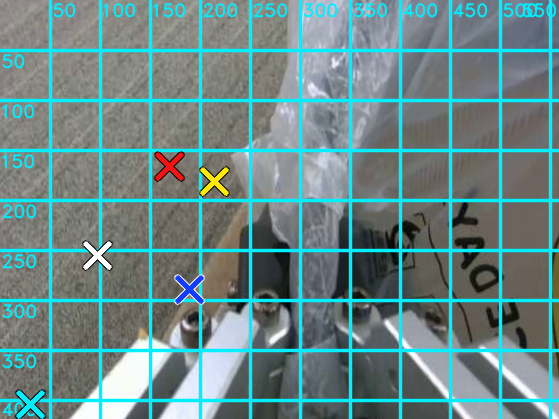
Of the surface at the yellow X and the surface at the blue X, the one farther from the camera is the surface at the yellow X.
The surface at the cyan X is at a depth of 36.2 cm.
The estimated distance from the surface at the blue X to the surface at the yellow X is 13.4 cm.
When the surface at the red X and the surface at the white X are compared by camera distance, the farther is the surface at the red X.
